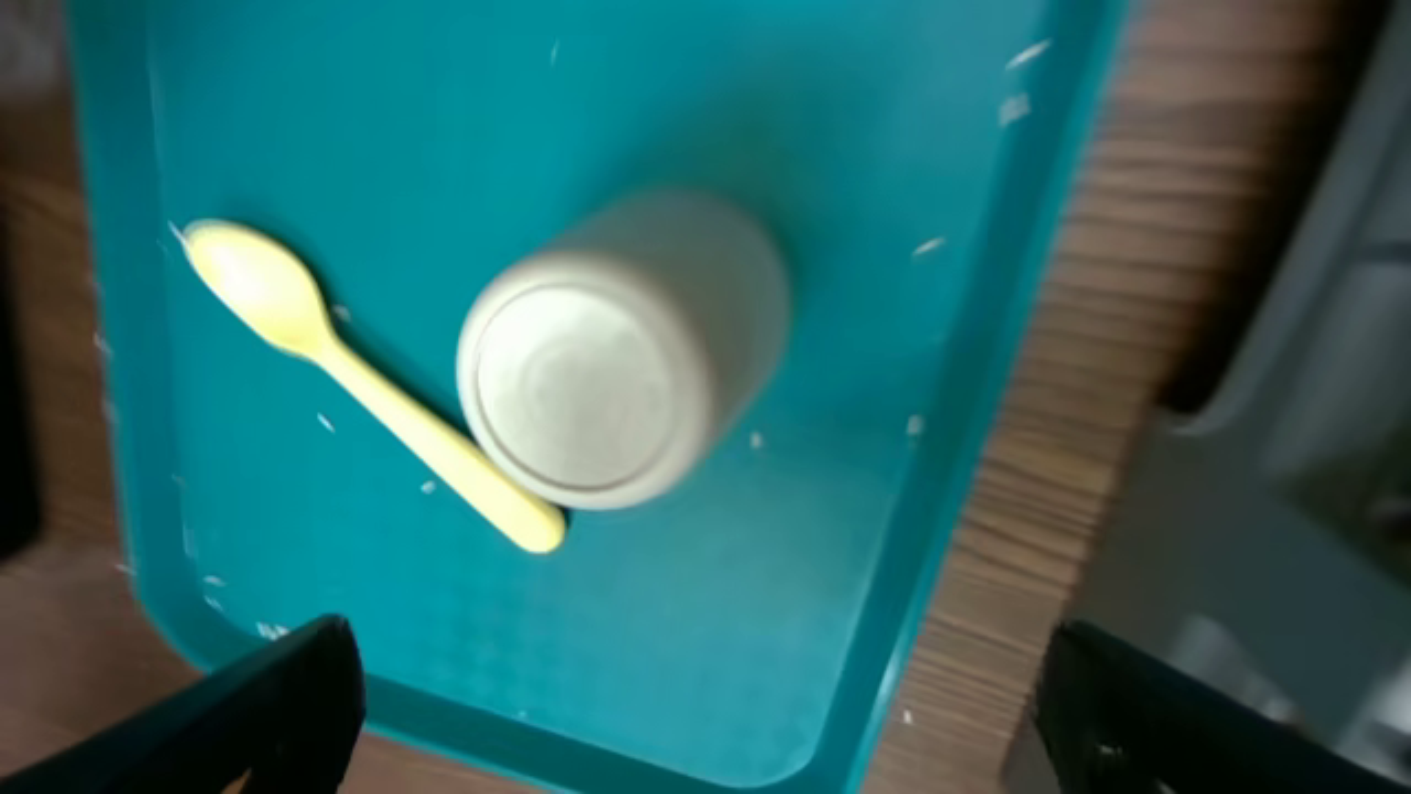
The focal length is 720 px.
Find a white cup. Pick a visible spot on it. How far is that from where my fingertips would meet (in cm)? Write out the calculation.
Where the fingertips would meet: at (697, 657), depth ≈ 9.5 cm
White cup: at (625, 331), depth ≈ 13.8 cm
Ahead = object depth - fingertip depth = 13.8 - 9.5 = 4.3 cm
Right of the fingertips ≈ -1.4 cm
Down from the fingertips ≈ -4.7 cm
Distance = √(ahead² + right² + down²) = √(4.3² + (-1.4)² + (-4.7)²) = 6.5 cm
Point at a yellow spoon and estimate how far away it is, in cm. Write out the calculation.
Position in the image: (256, 276)
Opposite edges: (198, 221), (544, 552)
Apparent size = √((544 - 198)² + (552 - 221)²) = 479 px
Real size ≈ 16.3 cm
Distance from the camera = focal length × real size / apparent size = 720 × 16.3 / 479 = 24.5 cm
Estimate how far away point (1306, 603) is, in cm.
14.0
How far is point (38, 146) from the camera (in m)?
0.26
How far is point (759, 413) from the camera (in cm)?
23.0
